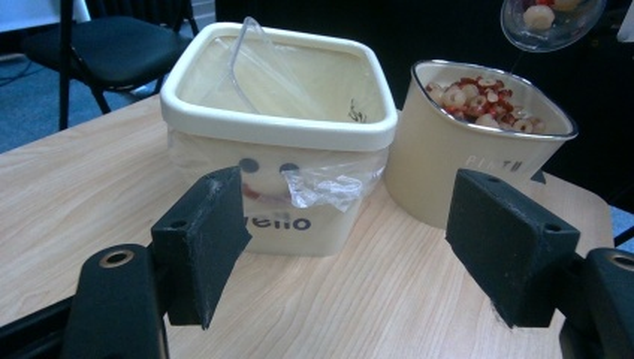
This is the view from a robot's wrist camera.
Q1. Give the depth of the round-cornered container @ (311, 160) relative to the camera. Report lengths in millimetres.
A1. 215 mm.

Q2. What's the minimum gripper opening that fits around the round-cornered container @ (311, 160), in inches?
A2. 5.6 in.

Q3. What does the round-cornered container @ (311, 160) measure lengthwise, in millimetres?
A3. 207 mm.

